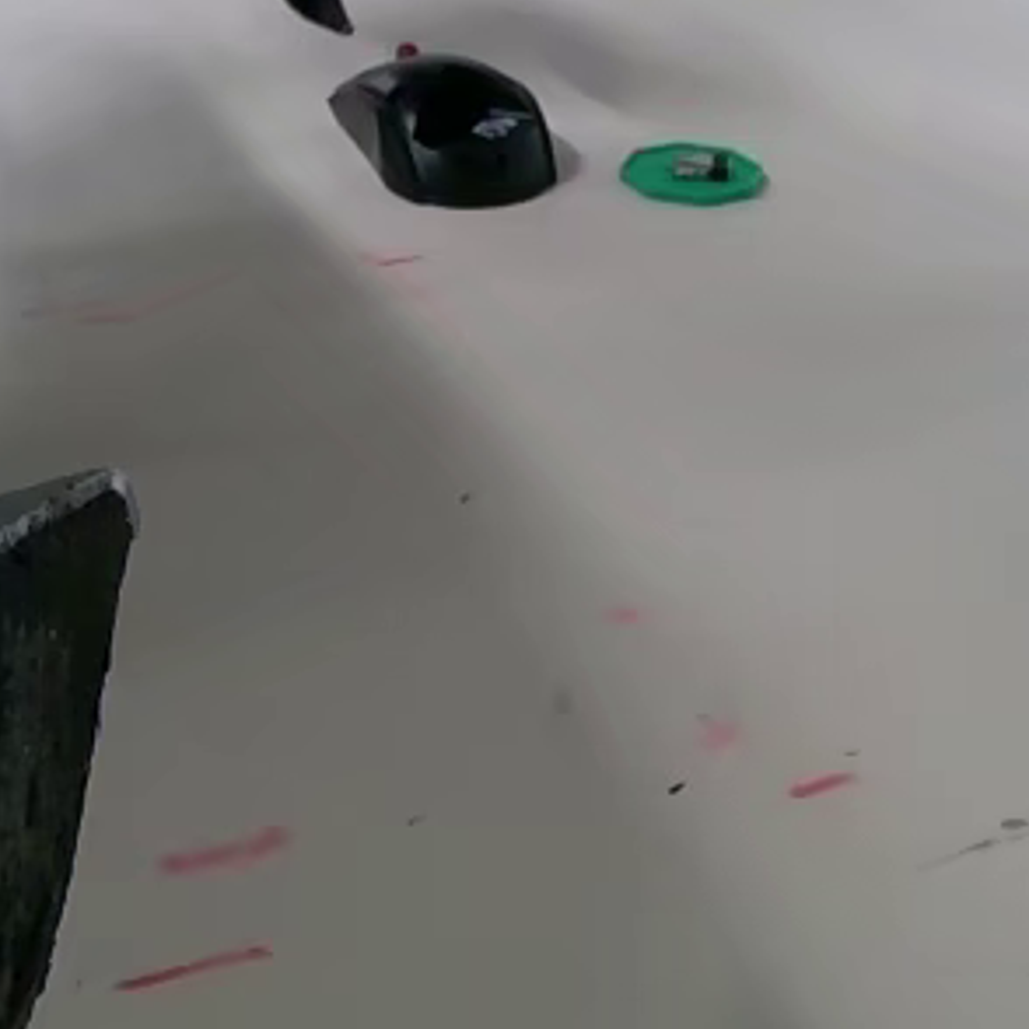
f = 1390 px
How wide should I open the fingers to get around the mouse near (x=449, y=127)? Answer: Approximately 5.8 cm
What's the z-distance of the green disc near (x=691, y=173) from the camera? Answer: Approximately 45.9 cm
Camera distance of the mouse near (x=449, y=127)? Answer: Approximately 45.4 cm
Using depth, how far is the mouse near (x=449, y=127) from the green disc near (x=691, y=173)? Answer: Approximately 8.1 cm
